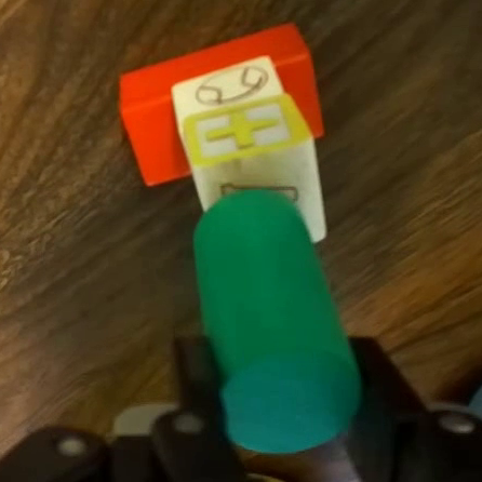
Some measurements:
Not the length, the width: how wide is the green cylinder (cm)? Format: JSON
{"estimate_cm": 2.7}
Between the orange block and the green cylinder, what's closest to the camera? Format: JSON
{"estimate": "green cylinder"}
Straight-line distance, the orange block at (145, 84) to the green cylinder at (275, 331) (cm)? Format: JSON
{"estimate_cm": 12.8}
